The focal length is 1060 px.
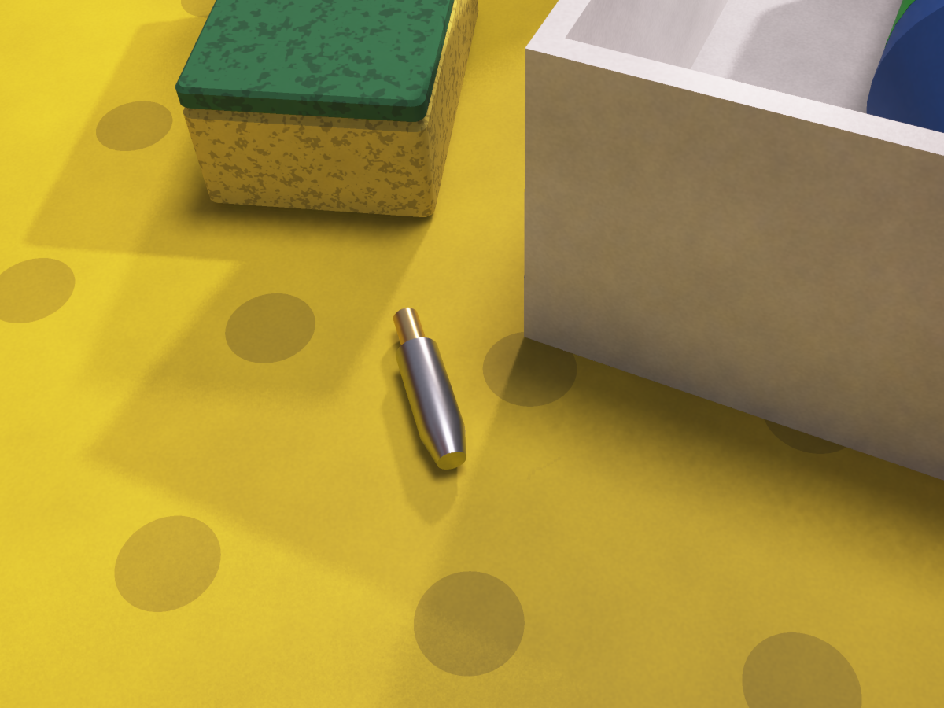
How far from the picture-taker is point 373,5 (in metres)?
0.248

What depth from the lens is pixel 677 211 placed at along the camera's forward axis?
0.185 m

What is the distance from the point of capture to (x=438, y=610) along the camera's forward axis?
0.636ft

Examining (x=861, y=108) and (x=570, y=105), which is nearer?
(x=570, y=105)

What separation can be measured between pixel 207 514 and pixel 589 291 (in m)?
0.087

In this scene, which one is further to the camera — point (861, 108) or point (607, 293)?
point (861, 108)

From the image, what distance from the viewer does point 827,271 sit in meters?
0.180

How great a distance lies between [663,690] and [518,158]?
0.138 metres

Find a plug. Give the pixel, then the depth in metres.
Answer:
(429, 392), 0.213 metres

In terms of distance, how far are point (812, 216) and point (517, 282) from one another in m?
0.083

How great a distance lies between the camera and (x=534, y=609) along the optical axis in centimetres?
19.3

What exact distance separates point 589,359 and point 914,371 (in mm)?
66

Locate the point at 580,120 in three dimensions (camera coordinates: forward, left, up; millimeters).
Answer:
(179, -18, 39)

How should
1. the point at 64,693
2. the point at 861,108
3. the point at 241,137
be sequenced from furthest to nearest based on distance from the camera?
the point at 861,108 > the point at 241,137 > the point at 64,693

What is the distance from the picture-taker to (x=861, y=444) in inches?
8.24

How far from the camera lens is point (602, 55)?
171 mm

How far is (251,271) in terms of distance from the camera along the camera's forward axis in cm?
24.7

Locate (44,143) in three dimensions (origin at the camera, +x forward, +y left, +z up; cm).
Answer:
(27.8, 11.2, 5.5)
